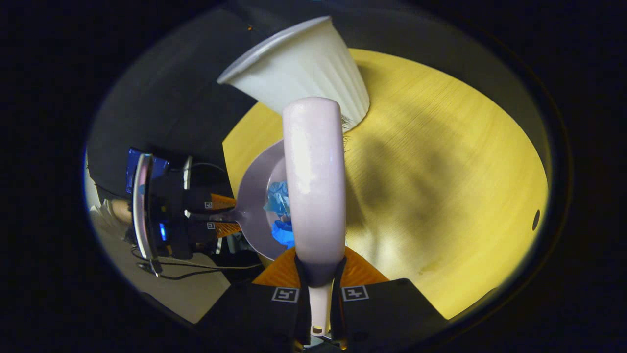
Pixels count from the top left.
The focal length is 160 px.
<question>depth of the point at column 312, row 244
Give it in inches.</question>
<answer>I'd say 3.8 in.</answer>
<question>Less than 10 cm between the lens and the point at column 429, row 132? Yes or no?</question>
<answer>No</answer>
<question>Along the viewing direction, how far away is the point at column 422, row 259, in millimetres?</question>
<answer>The depth is 194 mm.</answer>
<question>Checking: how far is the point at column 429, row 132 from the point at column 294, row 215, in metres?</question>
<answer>About 0.281 m, straight-line.</answer>
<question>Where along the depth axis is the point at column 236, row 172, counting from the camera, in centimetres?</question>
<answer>That's 53.8 cm.</answer>
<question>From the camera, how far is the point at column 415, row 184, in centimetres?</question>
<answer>23.0 cm, roughly.</answer>
